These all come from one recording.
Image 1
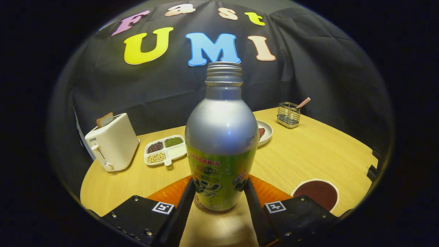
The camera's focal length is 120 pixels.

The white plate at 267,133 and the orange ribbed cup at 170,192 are 36.4 cm apart.
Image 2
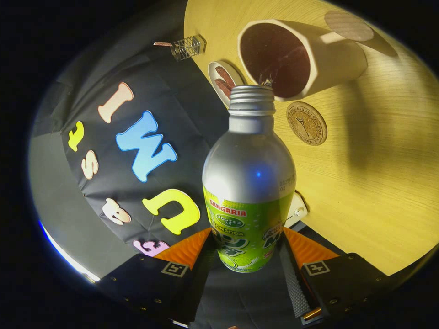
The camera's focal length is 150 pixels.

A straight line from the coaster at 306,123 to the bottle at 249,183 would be 21.7 cm long.
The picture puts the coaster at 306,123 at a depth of 21.9 cm.
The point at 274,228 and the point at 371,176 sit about 19.3 cm from each other.
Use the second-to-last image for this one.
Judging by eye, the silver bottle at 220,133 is 7.6 cm from the camera.
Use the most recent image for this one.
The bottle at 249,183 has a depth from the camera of 7.6 cm.
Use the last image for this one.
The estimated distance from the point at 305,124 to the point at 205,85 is 62.5 cm.
